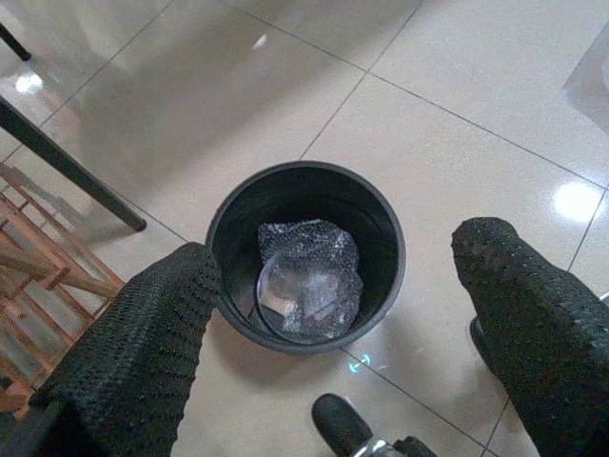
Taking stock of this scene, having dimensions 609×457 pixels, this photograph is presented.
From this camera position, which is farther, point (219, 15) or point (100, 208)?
point (219, 15)

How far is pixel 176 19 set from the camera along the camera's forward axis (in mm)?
909

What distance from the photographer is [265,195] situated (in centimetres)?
55.8

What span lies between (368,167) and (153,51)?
564mm

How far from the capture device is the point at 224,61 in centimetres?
87.6

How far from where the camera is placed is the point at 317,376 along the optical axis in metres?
0.661

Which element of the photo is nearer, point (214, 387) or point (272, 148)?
point (214, 387)

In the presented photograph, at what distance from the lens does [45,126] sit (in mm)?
816

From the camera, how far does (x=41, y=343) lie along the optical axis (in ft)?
2.135

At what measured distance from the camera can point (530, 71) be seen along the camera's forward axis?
34.08 inches

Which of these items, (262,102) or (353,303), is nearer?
(353,303)

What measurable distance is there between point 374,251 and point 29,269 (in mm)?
425

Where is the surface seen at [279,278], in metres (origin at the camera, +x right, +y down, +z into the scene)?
(-0.057, 0.083, 0.676)

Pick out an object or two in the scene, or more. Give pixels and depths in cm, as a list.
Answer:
- black bin [385,238]: 51.5 cm
- crumpled plastic trash [310,281]: 67.1 cm

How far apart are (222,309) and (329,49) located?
68.3 cm

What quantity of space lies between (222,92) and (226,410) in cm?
64.0

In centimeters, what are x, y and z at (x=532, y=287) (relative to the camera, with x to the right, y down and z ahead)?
(3.9, 1.0, 6.8)

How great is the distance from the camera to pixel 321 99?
844 millimetres
